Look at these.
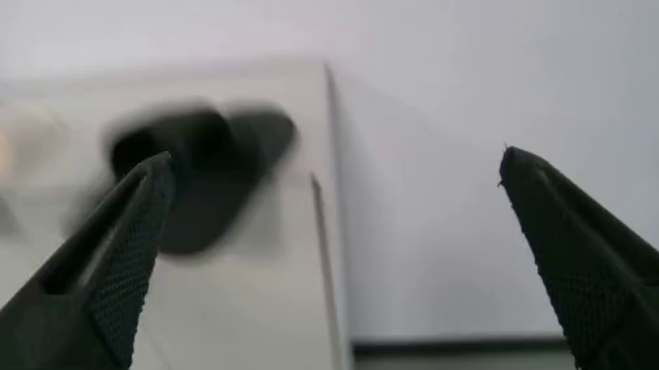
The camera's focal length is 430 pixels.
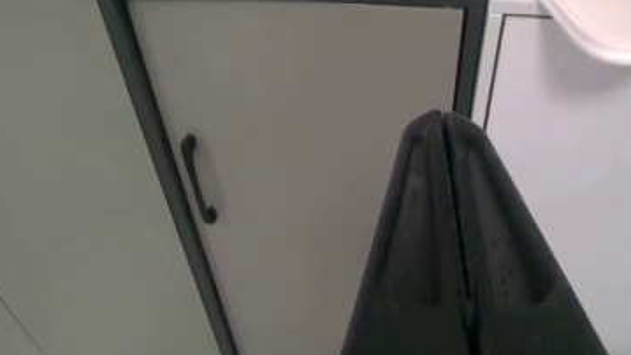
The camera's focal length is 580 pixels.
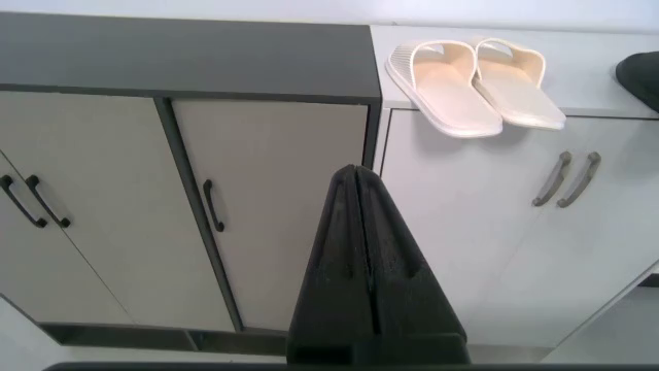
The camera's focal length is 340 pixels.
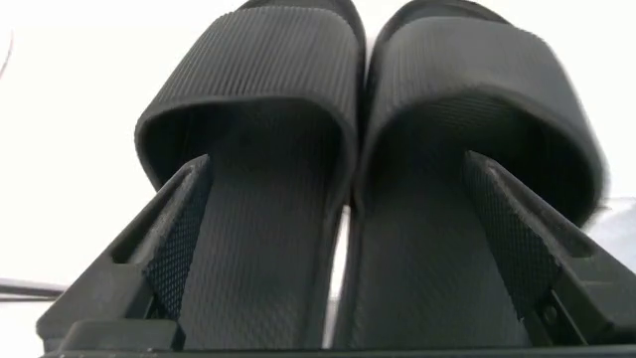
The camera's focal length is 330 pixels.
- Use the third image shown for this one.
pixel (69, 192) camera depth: 442 mm
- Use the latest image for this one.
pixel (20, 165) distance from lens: 207 mm
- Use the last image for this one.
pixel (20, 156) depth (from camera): 208 mm
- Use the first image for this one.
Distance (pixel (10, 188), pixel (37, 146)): 63 mm
